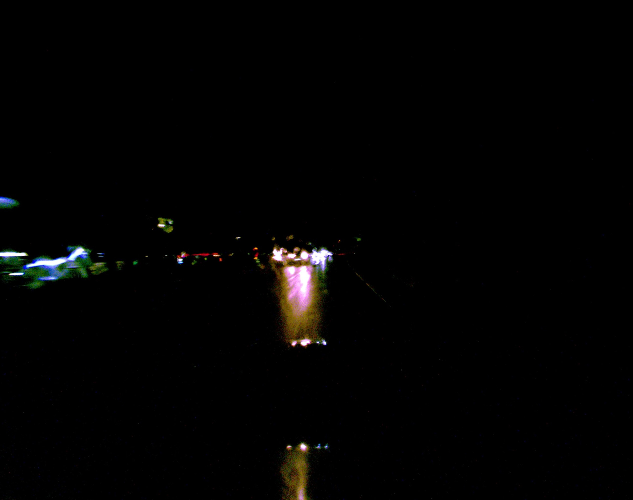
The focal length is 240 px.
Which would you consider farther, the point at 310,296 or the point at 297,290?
the point at 297,290

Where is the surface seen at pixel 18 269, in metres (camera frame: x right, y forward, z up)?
(-50.69, 39.70, -3.54)

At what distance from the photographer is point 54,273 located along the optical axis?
22825 mm

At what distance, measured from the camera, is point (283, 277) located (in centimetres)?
1303

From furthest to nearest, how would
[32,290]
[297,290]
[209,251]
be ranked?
[209,251], [32,290], [297,290]

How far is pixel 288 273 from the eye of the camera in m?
15.4

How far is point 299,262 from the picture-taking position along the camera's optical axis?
26.6 metres

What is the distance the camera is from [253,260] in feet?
72.0

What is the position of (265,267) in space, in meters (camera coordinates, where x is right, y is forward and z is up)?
(-4.85, 20.66, -1.60)

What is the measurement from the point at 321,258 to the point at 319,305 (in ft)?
143

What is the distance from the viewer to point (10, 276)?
38.7 m

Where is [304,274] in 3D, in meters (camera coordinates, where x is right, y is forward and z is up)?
(-1.01, 14.97, -1.60)

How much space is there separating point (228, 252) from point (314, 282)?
215 ft

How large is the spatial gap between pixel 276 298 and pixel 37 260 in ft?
242

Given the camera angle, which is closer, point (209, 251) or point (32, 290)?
point (32, 290)

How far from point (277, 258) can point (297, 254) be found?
14.6 meters

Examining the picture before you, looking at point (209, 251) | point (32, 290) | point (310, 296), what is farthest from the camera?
point (209, 251)

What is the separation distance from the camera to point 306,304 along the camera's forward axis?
677cm

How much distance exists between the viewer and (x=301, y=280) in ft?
38.8

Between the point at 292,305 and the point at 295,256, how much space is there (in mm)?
20061

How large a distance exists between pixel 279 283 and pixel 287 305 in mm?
4033

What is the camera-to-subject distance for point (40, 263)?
2030 inches
